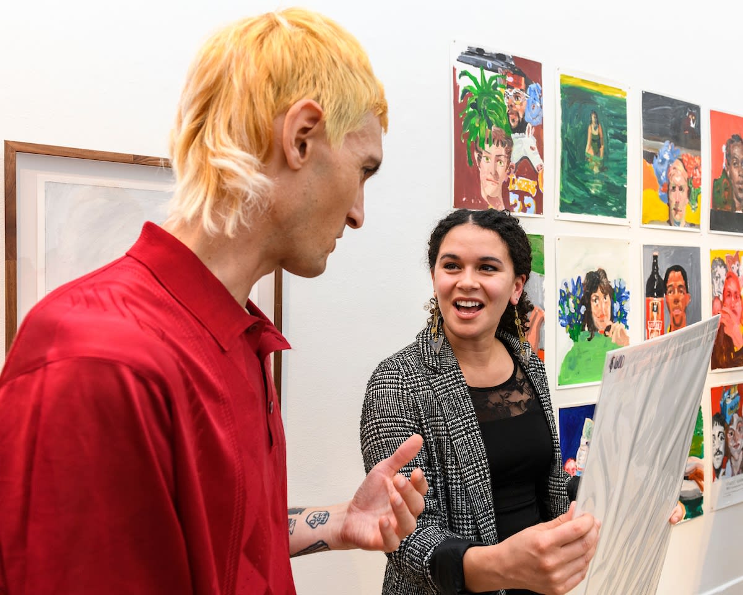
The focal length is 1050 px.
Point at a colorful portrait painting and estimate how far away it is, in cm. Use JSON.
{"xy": [498, 131], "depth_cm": 266.8}
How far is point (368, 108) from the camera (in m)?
1.448
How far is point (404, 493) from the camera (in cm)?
150.7
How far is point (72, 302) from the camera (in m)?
1.264
